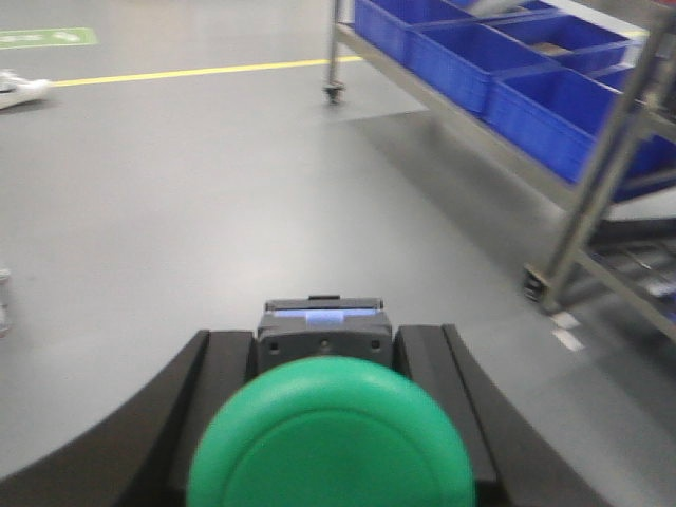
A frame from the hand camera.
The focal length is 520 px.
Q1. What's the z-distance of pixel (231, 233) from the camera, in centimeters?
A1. 174.3

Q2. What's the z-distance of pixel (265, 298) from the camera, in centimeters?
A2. 152.6

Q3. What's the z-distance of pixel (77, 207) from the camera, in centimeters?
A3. 177.2

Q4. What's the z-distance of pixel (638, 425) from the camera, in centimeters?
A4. 131.9

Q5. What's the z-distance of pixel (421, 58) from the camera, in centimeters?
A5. 190.8

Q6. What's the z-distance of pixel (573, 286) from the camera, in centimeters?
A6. 170.4

